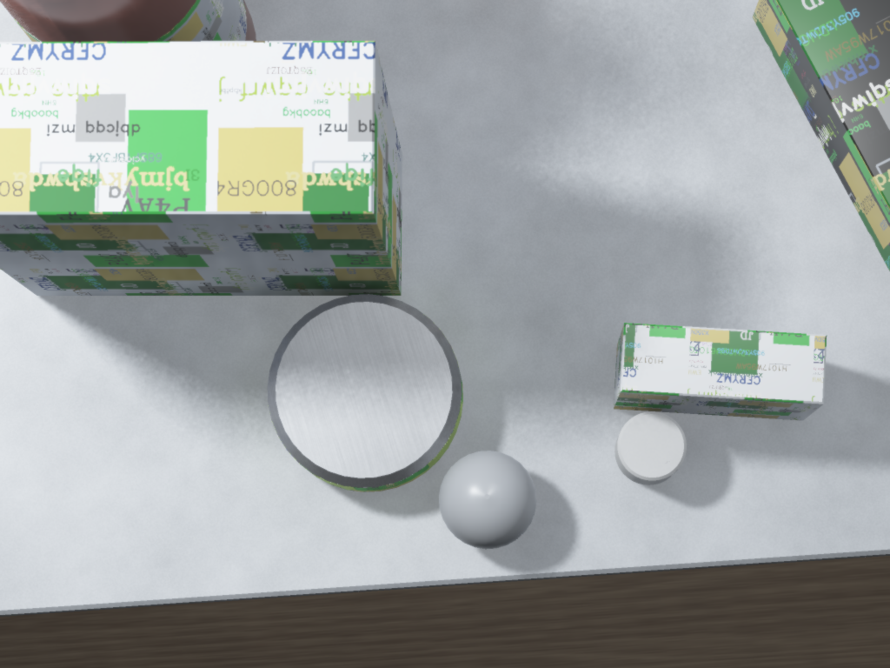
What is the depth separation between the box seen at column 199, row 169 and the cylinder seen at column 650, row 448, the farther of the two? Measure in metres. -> 0.149m.
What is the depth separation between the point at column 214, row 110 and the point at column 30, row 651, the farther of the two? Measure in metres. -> 1.020m.
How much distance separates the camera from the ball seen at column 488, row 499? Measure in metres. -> 0.977m.
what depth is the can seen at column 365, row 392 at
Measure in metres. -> 0.992m.
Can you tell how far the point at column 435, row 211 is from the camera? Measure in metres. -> 1.038m.
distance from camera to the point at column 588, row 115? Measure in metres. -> 1.042m.
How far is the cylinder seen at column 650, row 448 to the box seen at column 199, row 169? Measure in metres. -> 0.258m.
